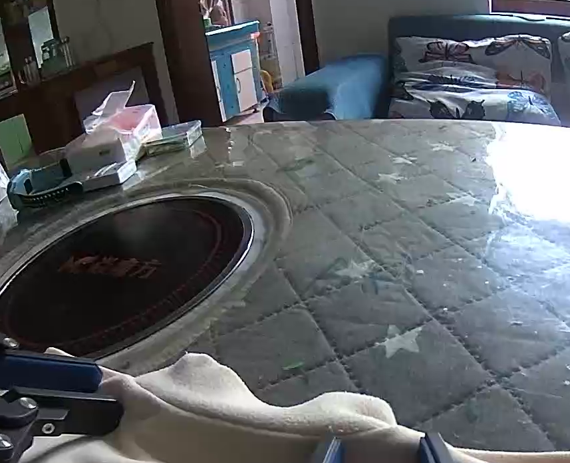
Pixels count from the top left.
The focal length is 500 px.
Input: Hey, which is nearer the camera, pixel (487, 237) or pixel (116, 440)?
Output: pixel (116, 440)
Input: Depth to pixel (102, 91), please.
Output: 2.59 m
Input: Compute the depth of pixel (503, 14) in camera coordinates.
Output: 1.76 m
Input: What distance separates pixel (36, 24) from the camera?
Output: 2.94 m
